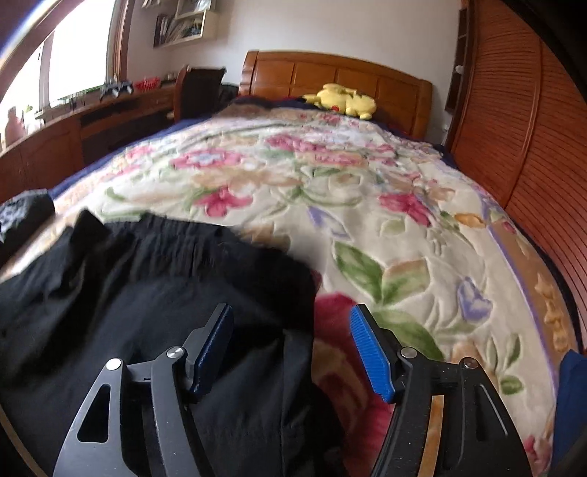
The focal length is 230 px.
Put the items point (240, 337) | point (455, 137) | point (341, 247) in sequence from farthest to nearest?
point (455, 137), point (341, 247), point (240, 337)

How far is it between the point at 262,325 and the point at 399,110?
5.368 feet

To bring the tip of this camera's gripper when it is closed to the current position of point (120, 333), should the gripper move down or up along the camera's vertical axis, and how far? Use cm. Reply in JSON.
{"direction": "down", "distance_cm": 3.9}

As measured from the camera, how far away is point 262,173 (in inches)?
19.19

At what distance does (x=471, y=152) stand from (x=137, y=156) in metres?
1.459

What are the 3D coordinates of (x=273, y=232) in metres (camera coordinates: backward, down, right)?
(-0.329, -0.026, -0.029)

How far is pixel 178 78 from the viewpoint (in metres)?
0.797

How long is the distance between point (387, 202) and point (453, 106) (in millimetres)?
1450

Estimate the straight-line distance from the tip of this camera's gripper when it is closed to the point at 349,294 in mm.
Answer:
141

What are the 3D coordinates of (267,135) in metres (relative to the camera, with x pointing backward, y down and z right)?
(-0.789, -0.437, -0.099)

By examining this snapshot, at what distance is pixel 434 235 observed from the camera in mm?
367

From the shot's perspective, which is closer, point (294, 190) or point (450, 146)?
point (294, 190)

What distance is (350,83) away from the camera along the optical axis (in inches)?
48.00

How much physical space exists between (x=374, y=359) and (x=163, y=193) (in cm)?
44.7

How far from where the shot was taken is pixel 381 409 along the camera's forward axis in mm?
152

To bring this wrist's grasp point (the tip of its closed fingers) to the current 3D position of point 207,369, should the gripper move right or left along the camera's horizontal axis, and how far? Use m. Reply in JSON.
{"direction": "left", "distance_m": 0.033}

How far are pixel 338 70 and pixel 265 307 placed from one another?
1.650m

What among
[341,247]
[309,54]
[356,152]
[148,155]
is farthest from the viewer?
[309,54]

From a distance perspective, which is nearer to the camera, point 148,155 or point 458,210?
point 458,210

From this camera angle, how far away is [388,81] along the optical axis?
115.1 cm

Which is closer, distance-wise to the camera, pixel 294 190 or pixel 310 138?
pixel 294 190

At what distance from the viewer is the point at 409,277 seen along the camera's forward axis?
279 mm

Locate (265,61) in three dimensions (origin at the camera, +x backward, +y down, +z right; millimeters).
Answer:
(-1240, -1385, -208)

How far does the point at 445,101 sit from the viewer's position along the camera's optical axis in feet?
3.719

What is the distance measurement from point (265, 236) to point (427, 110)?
63.31 inches

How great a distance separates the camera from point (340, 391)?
16.6 centimetres

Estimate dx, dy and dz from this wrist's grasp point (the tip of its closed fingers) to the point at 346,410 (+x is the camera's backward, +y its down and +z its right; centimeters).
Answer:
(-2.3, 9.5, 4.2)
